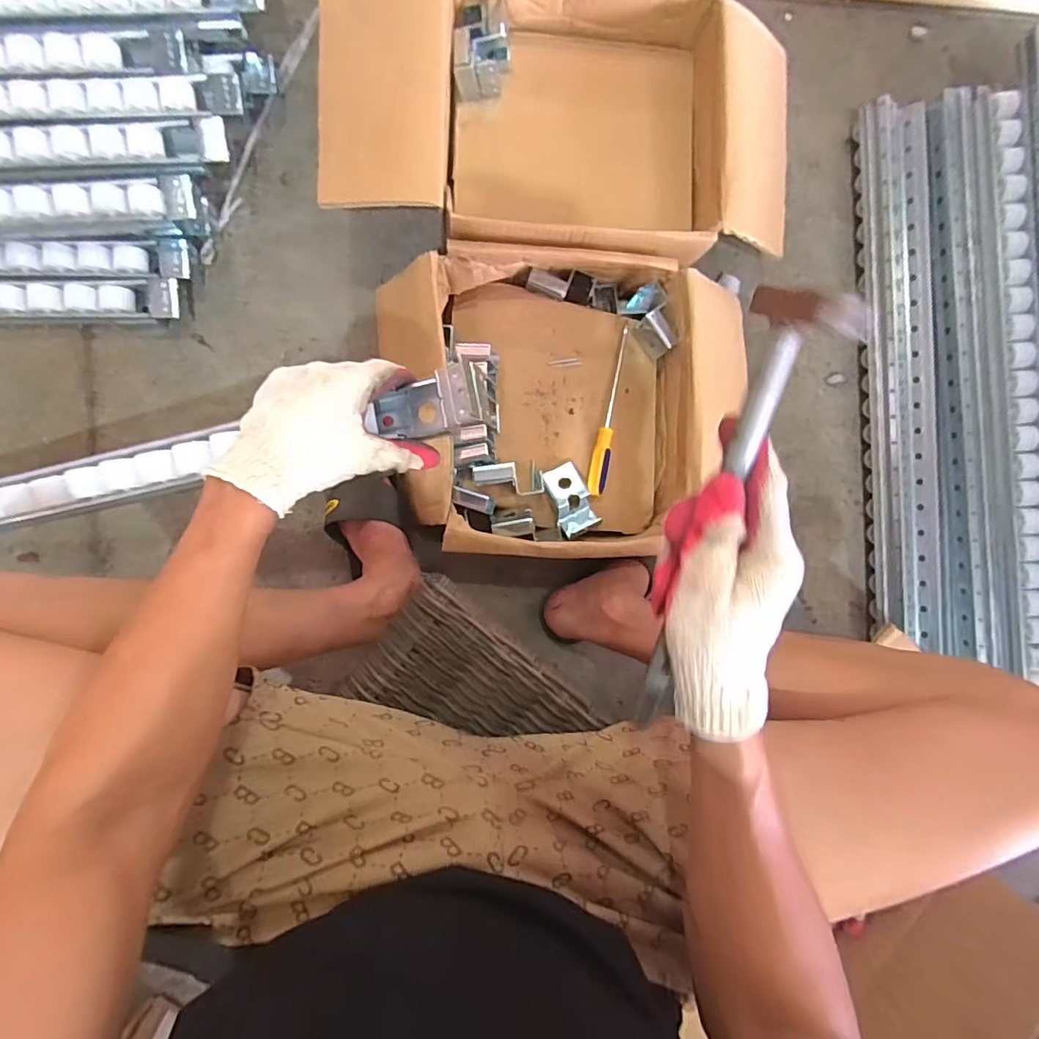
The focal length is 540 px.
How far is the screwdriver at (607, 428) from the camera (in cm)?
67.0
